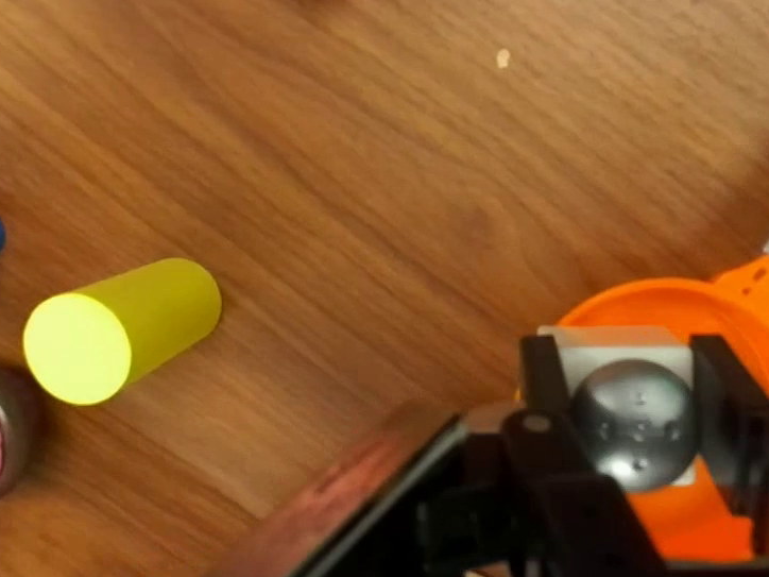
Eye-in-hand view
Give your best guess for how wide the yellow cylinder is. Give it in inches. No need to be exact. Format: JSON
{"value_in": 1}
